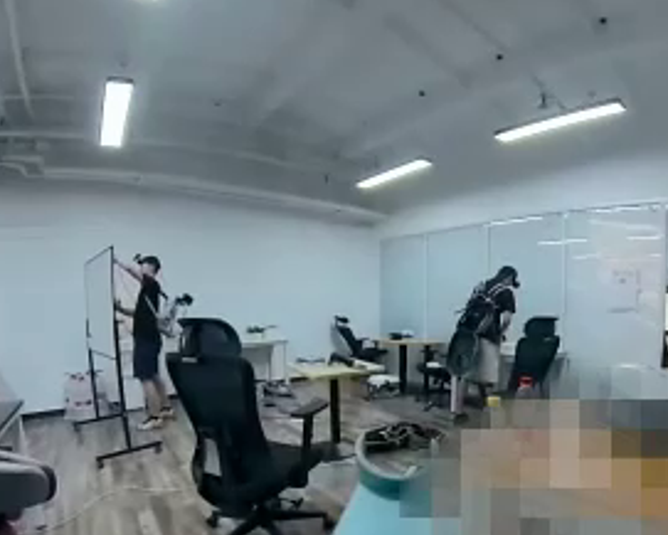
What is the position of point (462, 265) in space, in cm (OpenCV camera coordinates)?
(181.4, -8.2, 518.9)

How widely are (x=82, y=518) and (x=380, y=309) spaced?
211.44 inches

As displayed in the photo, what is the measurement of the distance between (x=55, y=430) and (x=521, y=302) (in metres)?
5.736

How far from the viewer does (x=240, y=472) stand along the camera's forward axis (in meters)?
1.443

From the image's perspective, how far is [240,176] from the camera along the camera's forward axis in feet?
17.518

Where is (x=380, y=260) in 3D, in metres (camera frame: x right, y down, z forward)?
(0.824, -0.145, 6.711)

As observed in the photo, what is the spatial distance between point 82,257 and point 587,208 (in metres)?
6.111

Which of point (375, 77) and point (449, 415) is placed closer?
point (449, 415)

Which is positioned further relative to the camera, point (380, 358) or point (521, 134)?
point (380, 358)

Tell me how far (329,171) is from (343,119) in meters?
0.910

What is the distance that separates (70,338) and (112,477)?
256.9 centimetres

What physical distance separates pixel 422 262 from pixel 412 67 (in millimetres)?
2859

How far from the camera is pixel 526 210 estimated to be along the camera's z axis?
4446 mm

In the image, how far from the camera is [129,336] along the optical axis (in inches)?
175.72

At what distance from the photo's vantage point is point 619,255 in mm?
3417

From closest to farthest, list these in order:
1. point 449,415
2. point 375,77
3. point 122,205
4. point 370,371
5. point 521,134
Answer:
point 370,371 < point 521,134 < point 449,415 < point 375,77 < point 122,205

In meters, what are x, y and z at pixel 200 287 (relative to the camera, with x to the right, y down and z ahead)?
(-1.853, 0.229, 5.212)

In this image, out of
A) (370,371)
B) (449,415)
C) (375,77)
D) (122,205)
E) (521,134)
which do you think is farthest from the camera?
(122,205)

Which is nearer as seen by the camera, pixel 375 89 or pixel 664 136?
pixel 664 136

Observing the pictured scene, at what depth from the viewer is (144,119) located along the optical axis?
15.281ft

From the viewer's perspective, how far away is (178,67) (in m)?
3.916

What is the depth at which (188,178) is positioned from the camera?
16.121 feet

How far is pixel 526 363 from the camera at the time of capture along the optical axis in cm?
237.8
